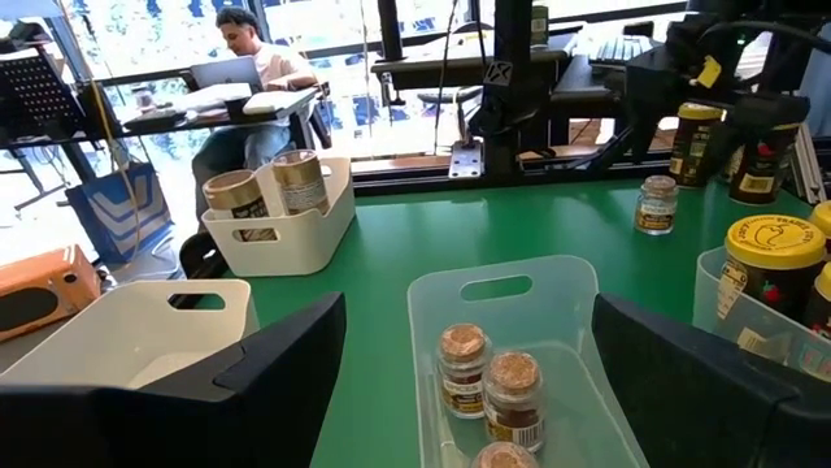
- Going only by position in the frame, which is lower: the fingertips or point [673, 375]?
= Point [673, 375]
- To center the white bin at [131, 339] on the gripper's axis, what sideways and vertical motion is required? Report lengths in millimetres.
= 269 to the left; 157 down
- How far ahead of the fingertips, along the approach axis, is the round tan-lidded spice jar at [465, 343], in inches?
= 5.6
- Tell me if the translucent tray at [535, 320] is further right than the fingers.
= Yes
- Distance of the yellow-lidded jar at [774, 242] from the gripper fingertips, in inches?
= 10.3
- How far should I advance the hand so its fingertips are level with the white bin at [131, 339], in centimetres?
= 22.2
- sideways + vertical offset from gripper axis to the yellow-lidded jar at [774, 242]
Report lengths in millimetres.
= 212 to the right; 36 down
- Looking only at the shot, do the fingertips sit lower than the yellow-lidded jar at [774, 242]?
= Yes
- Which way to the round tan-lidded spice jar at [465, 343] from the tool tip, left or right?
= right
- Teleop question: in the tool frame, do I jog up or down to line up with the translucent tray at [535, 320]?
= down
